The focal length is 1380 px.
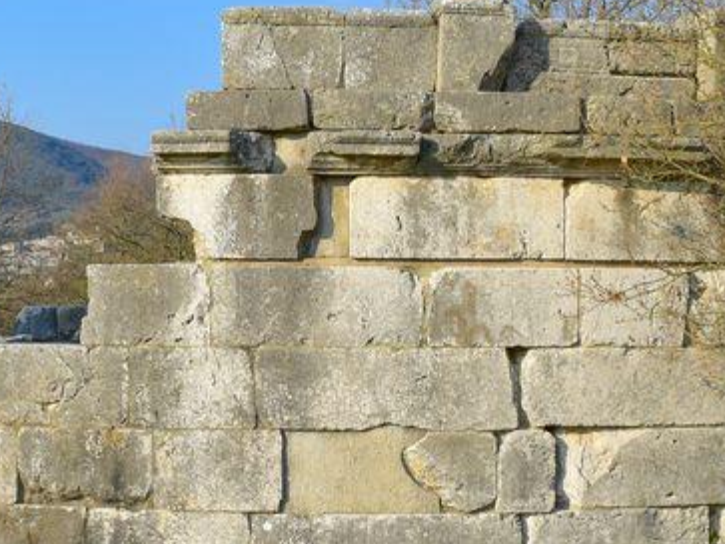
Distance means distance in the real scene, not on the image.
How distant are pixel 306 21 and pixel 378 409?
224 centimetres

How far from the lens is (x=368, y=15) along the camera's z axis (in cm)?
791

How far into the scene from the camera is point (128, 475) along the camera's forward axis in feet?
25.8

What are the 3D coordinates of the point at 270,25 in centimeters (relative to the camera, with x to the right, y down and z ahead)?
(-53, -141, 784)

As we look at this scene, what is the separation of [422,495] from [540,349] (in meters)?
1.06

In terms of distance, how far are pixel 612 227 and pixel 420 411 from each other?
1.53 metres

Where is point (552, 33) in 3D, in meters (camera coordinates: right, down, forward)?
(1.09, -1.39, 8.13)

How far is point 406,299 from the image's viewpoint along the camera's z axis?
7818 millimetres

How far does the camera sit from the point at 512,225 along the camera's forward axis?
793 cm

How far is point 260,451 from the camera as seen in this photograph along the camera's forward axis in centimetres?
775

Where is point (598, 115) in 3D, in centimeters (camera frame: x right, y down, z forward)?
(132, -89, 791)

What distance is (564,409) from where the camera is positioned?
795 centimetres

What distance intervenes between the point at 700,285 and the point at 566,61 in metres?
1.51

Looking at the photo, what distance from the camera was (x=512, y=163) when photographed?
7.82m

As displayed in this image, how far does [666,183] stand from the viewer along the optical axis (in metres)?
8.10

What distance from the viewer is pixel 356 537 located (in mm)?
7748

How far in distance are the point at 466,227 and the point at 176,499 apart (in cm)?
226

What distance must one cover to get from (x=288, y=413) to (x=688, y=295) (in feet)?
7.96
